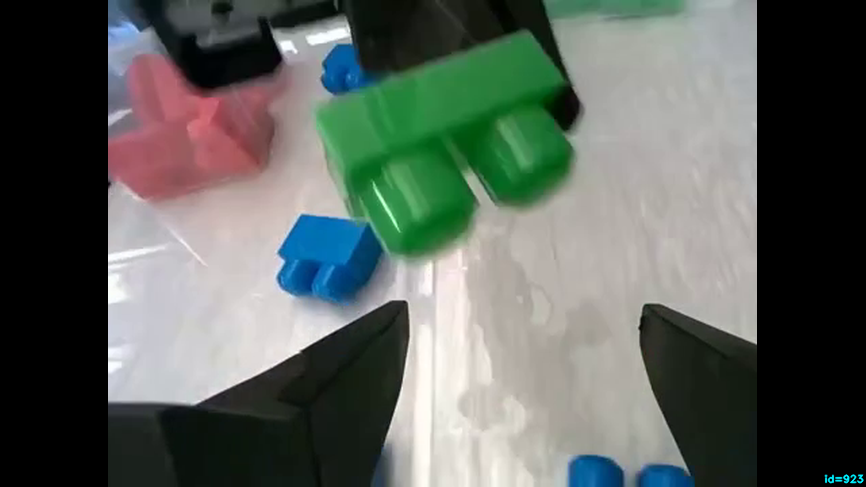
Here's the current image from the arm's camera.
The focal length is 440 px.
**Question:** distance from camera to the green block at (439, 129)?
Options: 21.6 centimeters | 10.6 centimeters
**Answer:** 10.6 centimeters

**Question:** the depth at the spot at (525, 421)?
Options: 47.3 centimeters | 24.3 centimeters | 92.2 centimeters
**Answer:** 24.3 centimeters

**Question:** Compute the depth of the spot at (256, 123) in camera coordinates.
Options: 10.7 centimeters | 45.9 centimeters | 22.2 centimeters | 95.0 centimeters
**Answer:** 45.9 centimeters

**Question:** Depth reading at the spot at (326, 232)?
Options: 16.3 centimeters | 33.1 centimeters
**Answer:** 33.1 centimeters

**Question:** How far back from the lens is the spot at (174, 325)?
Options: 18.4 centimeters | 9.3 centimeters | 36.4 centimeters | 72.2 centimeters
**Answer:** 36.4 centimeters

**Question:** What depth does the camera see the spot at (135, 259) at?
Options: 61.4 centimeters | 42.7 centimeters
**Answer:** 42.7 centimeters

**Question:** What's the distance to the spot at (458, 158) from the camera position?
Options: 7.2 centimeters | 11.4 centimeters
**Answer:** 11.4 centimeters

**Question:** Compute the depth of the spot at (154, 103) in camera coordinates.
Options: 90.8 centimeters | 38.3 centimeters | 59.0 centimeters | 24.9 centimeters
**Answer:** 38.3 centimeters

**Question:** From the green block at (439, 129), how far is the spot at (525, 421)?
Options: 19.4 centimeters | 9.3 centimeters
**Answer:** 19.4 centimeters

